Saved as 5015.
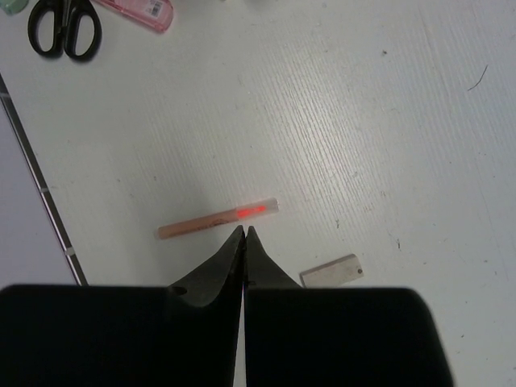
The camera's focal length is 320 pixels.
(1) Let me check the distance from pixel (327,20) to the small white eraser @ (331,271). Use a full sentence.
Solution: Taking depth into account, pixel (327,20) and the small white eraser @ (331,271) are 9.0 inches apart.
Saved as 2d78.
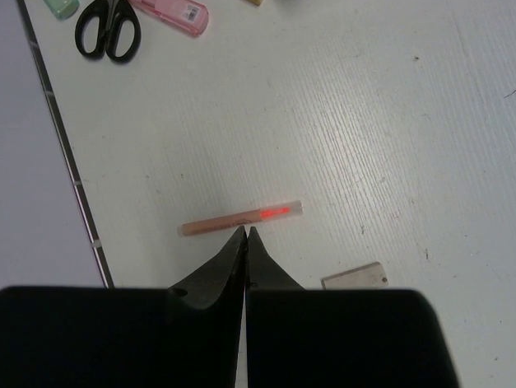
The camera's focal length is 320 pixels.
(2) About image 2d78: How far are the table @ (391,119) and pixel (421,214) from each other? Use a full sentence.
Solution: Pixel (421,214) lies at a distance from the table @ (391,119) of about 3.5 inches.
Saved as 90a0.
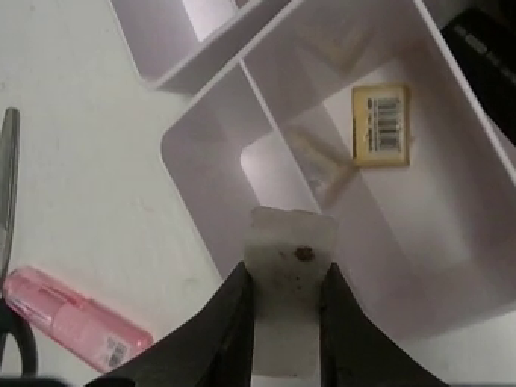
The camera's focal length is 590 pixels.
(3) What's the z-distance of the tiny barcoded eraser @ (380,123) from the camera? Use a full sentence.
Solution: The range from the camera to the tiny barcoded eraser @ (380,123) is 9.3 inches.
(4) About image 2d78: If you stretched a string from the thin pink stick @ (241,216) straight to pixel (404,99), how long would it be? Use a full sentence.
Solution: The Euclidean distance from the thin pink stick @ (241,216) to pixel (404,99) measures 7.2 inches.
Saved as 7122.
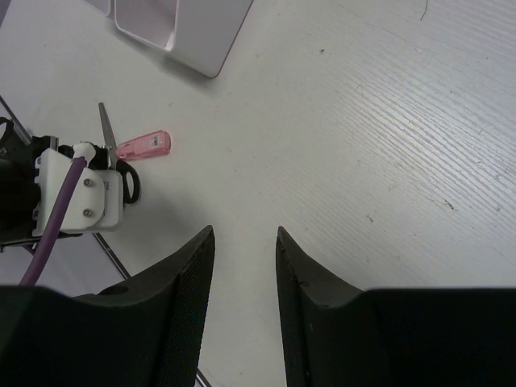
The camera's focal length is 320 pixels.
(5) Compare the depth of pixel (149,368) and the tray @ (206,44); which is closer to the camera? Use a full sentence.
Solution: Of the two, pixel (149,368) and the tray @ (206,44), the one nearest the camera is pixel (149,368).
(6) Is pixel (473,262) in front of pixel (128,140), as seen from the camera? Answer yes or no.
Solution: Yes
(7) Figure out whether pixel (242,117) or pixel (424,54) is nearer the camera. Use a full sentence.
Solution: Depth-wise, of pixel (424,54) and pixel (242,117), the nearer is pixel (424,54).
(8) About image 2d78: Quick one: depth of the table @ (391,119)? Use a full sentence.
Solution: By my estimate, the table @ (391,119) is 11.5 inches from the camera.
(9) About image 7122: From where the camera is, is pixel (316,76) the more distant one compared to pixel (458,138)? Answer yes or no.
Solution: Yes
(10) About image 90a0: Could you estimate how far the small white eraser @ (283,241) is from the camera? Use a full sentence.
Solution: The depth of the small white eraser @ (283,241) is 5.0 inches.
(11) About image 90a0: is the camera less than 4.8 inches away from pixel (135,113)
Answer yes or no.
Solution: No
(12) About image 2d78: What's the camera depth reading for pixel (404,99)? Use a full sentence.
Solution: Pixel (404,99) is at a depth of 11.4 inches.
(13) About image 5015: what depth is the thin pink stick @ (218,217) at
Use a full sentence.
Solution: Relative to the camera, the thin pink stick @ (218,217) sits at a depth of 11.6 inches.
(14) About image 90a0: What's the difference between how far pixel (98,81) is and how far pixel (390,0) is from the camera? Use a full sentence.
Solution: The camera's distance to pixel (98,81) is greater than its distance to pixel (390,0) by 4.8 inches.
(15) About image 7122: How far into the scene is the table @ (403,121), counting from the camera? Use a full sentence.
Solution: The estimated depth of the table @ (403,121) from the camera is 10.4 inches.
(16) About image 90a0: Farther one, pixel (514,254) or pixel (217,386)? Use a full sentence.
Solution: Of the pair pixel (514,254) and pixel (217,386), the one farther out is pixel (514,254).
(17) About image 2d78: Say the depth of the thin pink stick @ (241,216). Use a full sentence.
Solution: The depth of the thin pink stick @ (241,216) is 11.9 inches.
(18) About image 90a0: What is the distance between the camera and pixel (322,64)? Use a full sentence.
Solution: Measured from the camera, pixel (322,64) is 8.2 inches away.
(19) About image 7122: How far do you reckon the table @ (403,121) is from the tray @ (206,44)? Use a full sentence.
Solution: The straight-line distance between the table @ (403,121) and the tray @ (206,44) is 7.9 inches.
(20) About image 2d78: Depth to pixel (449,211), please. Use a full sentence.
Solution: From the lens, pixel (449,211) is about 11.3 inches away.
